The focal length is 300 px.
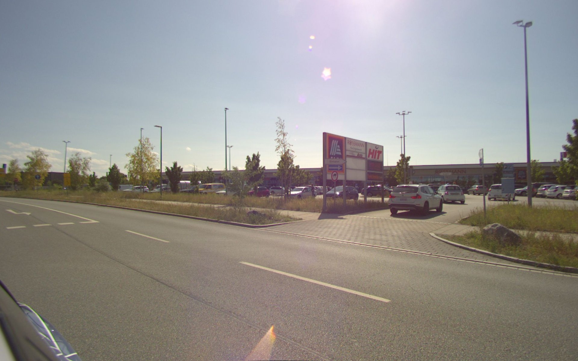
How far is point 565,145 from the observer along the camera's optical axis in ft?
50.7

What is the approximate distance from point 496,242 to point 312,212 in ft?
32.7

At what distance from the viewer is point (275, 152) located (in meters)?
21.6

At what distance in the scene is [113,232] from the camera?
30.8 ft

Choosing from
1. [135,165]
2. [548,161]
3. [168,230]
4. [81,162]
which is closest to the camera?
[168,230]

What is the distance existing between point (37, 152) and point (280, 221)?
6179cm

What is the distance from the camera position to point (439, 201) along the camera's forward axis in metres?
16.6

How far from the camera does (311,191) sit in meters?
31.9

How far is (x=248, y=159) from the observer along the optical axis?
1259 inches

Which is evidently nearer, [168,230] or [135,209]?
[168,230]

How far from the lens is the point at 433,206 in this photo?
15631 millimetres

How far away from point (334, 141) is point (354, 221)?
23.2ft

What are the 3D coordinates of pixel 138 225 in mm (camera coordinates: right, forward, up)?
(-5657, 11588, -1738)

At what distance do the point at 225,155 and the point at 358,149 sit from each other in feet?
62.3

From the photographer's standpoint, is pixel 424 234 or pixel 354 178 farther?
pixel 354 178

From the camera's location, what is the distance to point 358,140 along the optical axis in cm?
2088

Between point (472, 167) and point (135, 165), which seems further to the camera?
point (472, 167)

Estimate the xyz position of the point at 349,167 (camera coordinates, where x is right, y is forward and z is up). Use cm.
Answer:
(433, 1994, 77)

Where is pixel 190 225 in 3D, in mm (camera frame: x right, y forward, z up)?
(-3764, 11995, -1772)

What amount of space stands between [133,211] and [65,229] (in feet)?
31.3

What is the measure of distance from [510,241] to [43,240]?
11899 mm

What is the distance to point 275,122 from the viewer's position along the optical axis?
73.0 ft

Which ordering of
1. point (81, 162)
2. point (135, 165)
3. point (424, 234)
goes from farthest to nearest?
point (81, 162) → point (135, 165) → point (424, 234)
